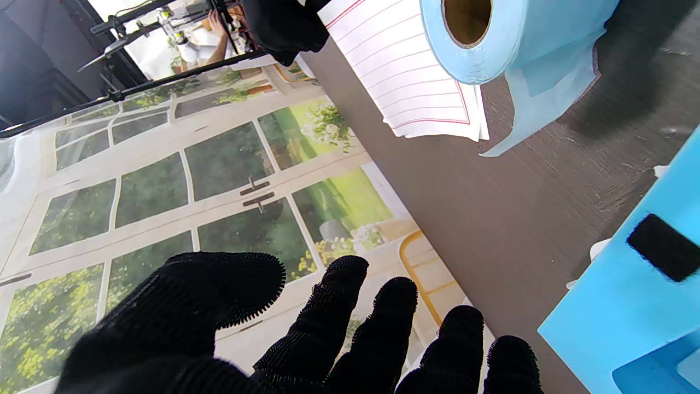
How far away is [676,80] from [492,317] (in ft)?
1.31

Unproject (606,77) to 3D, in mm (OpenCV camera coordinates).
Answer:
(151, -75, 168)

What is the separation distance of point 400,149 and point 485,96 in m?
0.25

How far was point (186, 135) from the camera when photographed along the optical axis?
2.716 feet

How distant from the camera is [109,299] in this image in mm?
567

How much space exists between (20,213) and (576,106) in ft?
3.58

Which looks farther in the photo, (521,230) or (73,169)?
(73,169)

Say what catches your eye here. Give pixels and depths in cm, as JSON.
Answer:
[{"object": "loose strip", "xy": [542, 92], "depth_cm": 16.3}]

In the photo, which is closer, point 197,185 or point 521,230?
point 521,230

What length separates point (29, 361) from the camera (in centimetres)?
51.4

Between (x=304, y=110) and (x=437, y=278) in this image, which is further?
(x=304, y=110)

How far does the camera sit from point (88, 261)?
62.4 centimetres

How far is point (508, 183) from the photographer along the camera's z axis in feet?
0.95

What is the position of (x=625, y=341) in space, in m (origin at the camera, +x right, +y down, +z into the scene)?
(0.155, 0.072, 0.161)

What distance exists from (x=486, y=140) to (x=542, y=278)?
15.0cm

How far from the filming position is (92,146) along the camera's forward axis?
851 millimetres

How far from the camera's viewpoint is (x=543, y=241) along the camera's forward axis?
0.28 meters

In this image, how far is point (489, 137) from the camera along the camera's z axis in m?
0.28
